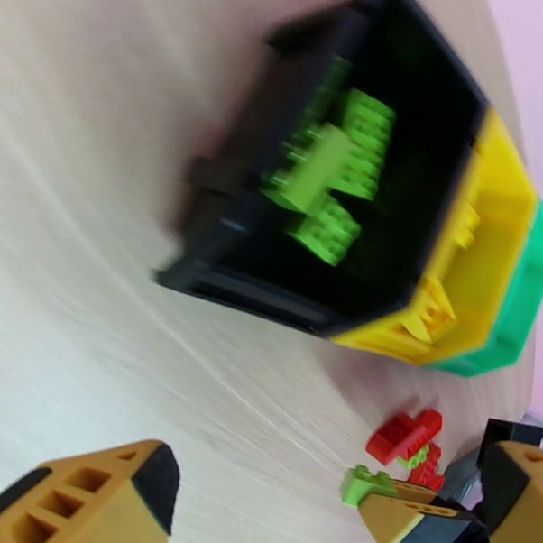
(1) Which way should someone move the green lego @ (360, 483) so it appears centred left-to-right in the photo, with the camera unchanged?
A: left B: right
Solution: A
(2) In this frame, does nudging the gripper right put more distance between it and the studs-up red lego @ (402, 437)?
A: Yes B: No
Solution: B
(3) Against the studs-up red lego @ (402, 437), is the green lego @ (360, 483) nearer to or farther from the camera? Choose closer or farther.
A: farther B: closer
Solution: B
